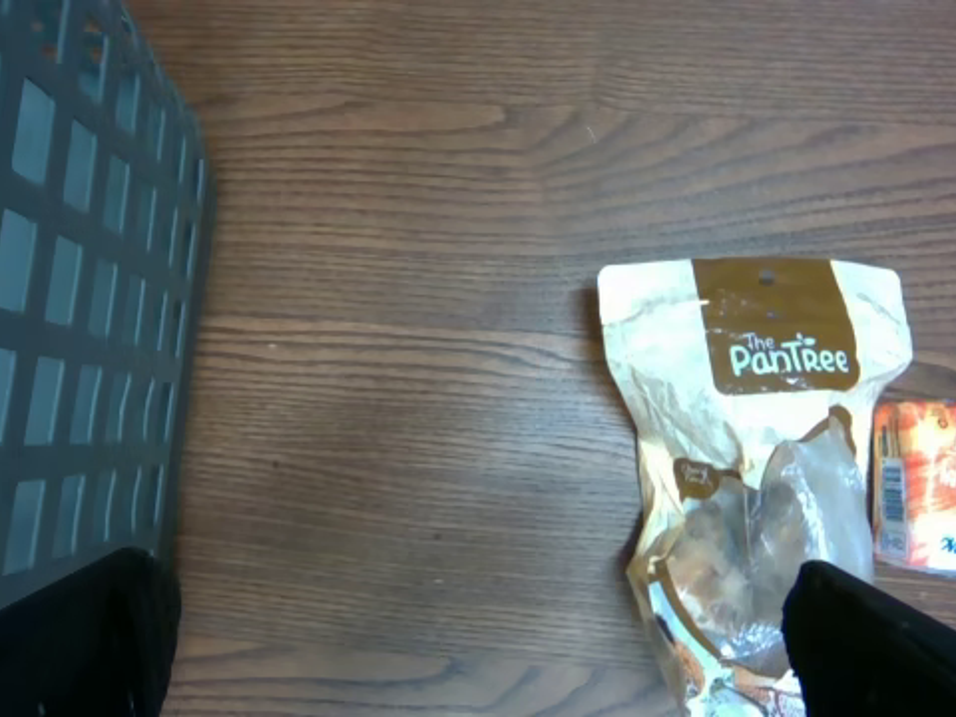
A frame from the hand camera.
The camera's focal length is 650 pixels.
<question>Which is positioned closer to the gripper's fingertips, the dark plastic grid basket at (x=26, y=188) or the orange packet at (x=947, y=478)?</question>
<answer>the dark plastic grid basket</answer>
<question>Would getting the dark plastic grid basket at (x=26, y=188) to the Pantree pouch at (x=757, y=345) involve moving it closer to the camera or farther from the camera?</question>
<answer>farther</answer>
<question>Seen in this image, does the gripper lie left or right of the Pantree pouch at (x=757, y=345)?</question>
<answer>left</answer>
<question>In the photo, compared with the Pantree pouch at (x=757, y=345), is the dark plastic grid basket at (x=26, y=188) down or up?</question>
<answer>up</answer>
